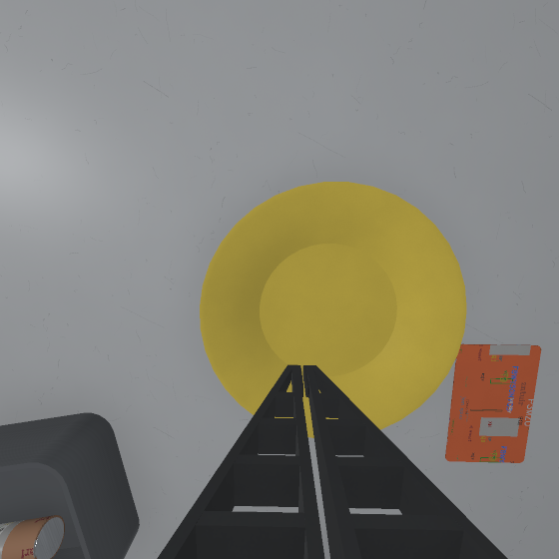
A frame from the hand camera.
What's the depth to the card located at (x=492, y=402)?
Estimated at 20.0 cm.

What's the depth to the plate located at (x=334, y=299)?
Estimated at 18.7 cm.

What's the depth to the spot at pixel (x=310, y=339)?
Estimated at 19.2 cm.

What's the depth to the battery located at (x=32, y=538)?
Estimated at 19.7 cm.

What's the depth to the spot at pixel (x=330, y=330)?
Estimated at 19.0 cm.

